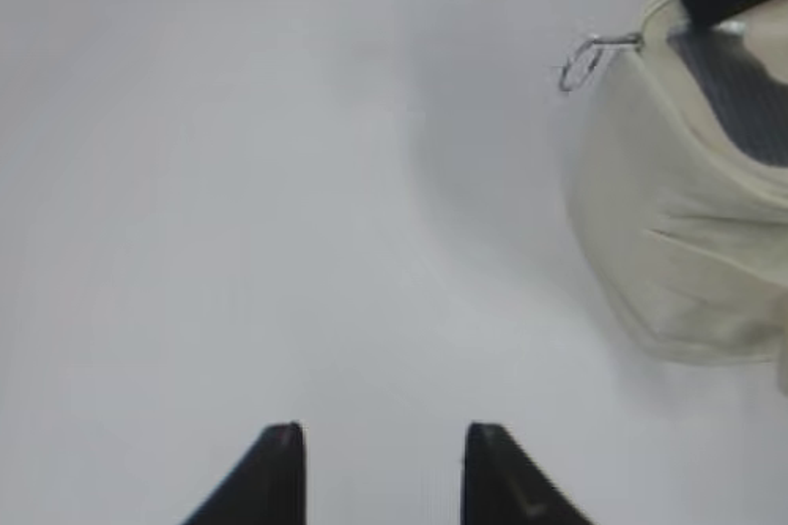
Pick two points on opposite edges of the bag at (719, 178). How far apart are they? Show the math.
Real size ≈ 17.3 cm
Opposite edges: (719, 26), (719, 363)
Size in the image = 363 − 26 = 337 px
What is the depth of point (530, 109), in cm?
55.4
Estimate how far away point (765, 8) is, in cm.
38.9
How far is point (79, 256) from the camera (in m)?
0.47
